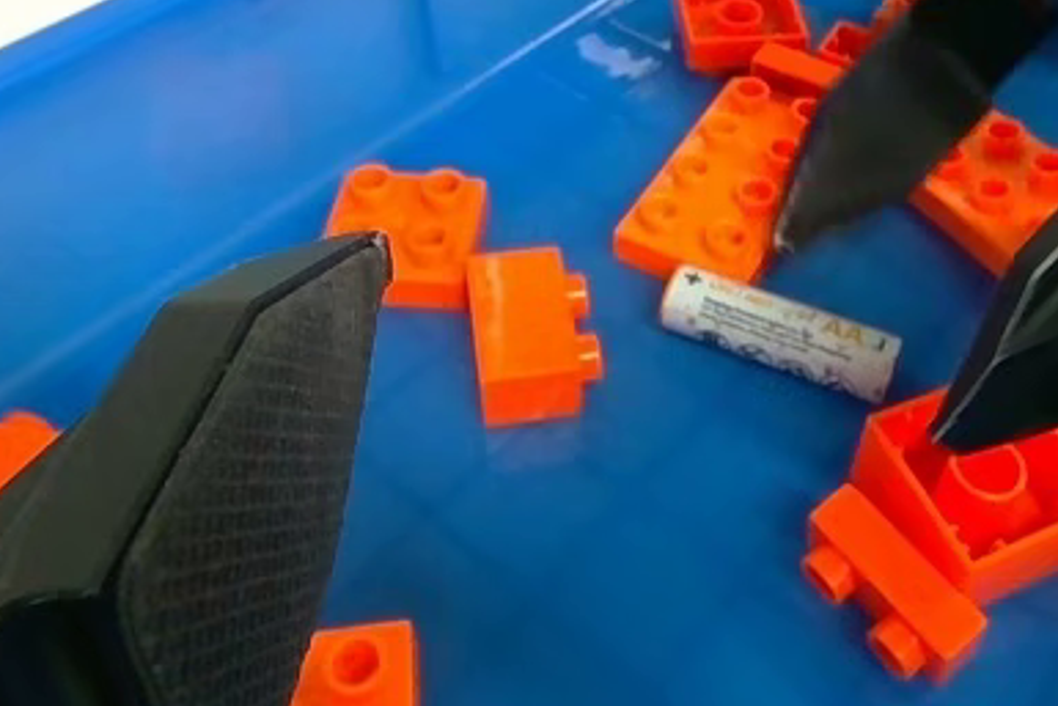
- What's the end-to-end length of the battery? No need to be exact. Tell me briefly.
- The longest side of the battery is approximately 5cm.
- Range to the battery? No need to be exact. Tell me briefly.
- From the viewpoint of this photo, the battery is 20cm away.
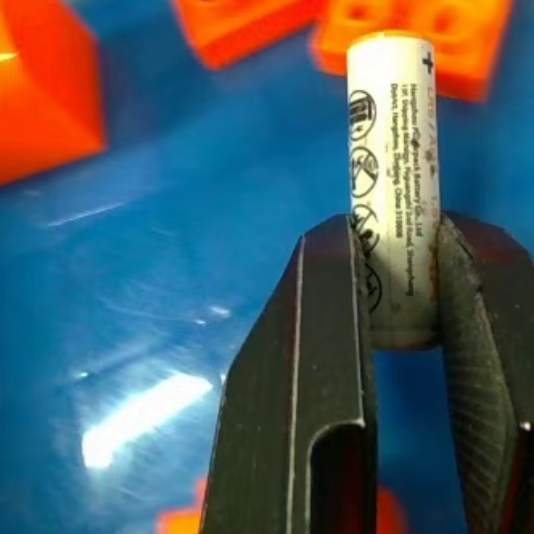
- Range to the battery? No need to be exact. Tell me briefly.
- From the viewpoint of this photo, the battery is 9cm away.
